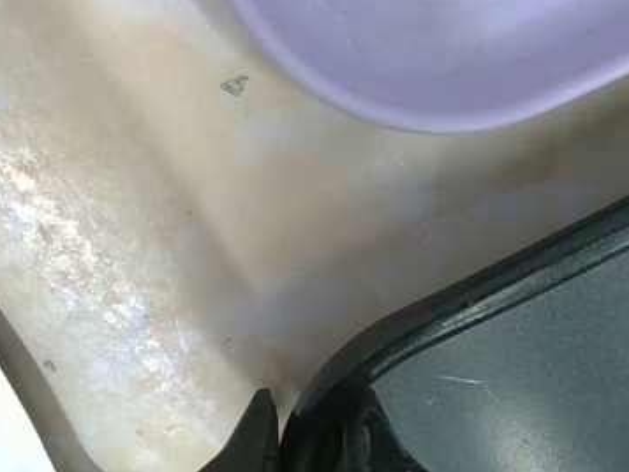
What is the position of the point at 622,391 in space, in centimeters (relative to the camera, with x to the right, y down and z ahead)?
(6.4, 3.2, 15.4)

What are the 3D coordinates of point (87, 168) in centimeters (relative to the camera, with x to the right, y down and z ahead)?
(-3.7, -1.1, 12.7)

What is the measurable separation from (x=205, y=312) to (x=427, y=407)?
49 mm

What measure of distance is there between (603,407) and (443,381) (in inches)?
1.42

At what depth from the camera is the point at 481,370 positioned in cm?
15.0

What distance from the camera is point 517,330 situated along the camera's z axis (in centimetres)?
14.6

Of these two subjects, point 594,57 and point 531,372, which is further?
point 531,372

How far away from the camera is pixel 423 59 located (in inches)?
4.76

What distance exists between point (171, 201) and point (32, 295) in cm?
3.2

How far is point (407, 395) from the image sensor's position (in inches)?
5.94

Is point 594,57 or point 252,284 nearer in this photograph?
point 594,57

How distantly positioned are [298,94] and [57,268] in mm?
52

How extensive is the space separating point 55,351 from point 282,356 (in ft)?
0.141

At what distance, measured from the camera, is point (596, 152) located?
132 millimetres

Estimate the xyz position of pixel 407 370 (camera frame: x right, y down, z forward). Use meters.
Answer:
(0.018, 0.027, 0.148)

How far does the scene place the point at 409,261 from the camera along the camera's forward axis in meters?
0.139

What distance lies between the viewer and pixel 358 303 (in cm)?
14.2

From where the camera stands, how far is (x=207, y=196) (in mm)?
131

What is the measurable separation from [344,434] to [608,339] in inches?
2.19

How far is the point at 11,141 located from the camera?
124 millimetres

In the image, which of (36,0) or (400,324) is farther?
(400,324)
